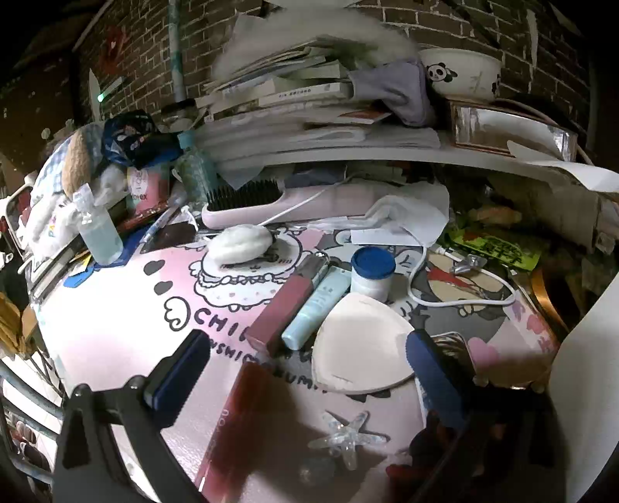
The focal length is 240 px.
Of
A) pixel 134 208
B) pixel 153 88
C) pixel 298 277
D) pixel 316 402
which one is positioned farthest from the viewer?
pixel 153 88

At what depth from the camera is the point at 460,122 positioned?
0.166 m

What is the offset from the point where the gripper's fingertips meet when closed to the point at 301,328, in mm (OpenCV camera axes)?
(-6, 5, 14)

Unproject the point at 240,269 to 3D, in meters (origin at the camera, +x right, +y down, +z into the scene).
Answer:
(-0.063, 0.007, 0.209)

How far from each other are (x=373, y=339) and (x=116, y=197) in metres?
0.383

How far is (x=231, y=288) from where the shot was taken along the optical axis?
19.1 cm

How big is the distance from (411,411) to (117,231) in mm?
386

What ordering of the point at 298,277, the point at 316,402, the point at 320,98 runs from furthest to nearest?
the point at 320,98 → the point at 298,277 → the point at 316,402

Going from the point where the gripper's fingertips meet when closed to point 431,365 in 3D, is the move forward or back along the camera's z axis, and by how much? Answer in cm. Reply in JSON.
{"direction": "back", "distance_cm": 4.8}

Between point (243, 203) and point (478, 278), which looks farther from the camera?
point (243, 203)

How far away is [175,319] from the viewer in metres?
0.168

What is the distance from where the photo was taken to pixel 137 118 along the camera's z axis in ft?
0.957

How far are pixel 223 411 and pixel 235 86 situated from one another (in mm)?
353

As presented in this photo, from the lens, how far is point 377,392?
0.392 feet

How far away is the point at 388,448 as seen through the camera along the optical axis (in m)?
0.092

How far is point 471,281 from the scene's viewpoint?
17.4cm

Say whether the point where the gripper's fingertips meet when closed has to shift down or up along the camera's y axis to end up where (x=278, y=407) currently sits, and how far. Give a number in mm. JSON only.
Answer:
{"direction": "down", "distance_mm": 47}

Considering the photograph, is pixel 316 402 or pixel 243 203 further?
pixel 243 203

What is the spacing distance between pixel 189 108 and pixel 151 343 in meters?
0.554

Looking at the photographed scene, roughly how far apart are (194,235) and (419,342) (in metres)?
0.255

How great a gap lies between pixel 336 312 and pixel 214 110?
15.19 inches

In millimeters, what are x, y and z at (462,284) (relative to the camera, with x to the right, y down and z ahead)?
(132, 20, 174)

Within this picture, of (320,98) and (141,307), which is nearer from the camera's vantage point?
(141,307)

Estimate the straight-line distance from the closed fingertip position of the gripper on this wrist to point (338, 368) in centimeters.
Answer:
2.8

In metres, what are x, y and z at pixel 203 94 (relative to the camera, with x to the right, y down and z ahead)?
(-0.332, -0.525, 0.550)

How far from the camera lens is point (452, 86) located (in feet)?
0.563

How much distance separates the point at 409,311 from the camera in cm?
16.1
